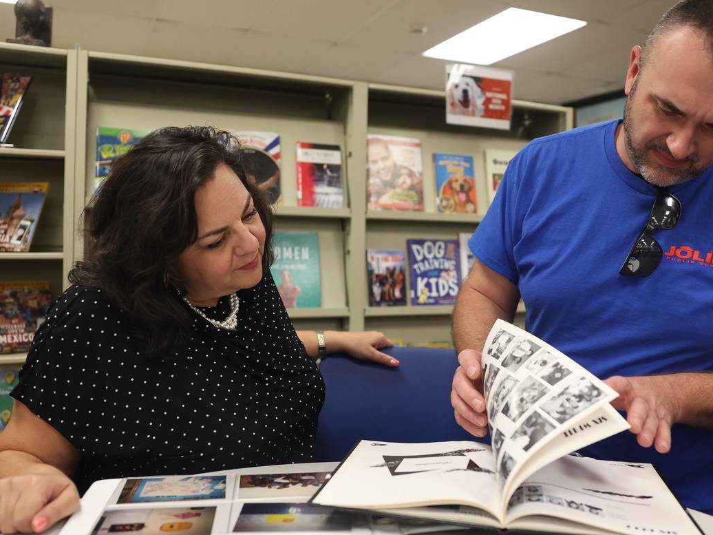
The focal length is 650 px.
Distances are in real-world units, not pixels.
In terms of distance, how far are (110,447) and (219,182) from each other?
512mm

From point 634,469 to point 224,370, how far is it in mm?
745

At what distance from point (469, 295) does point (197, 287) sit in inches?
22.9

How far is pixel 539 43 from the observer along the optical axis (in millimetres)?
6244

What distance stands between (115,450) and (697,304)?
3.46 ft

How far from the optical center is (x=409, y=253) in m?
3.05

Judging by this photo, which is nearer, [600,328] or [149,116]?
[600,328]

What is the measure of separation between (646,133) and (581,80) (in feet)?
22.8

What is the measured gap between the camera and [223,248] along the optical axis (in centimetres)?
125

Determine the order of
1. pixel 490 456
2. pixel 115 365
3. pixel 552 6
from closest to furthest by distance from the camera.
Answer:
pixel 490 456 → pixel 115 365 → pixel 552 6

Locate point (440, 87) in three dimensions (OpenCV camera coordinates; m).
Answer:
(1.00, -2.15, 7.72)

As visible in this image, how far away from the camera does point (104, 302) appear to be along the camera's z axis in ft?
4.00

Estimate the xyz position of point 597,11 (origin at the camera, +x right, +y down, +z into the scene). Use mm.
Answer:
(2008, -2132, 5291)

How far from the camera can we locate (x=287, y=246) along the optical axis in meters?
2.83

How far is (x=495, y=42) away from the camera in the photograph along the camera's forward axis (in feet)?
20.8

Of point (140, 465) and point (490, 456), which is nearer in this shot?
point (490, 456)

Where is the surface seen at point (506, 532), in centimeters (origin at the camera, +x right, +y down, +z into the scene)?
(18, 33, 80)

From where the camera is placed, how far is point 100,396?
117 cm

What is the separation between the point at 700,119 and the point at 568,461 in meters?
0.60

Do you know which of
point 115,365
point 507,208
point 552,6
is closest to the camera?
point 115,365

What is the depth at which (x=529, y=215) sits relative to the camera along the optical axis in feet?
4.39

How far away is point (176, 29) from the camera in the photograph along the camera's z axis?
6.00 metres

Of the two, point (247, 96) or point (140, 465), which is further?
point (247, 96)
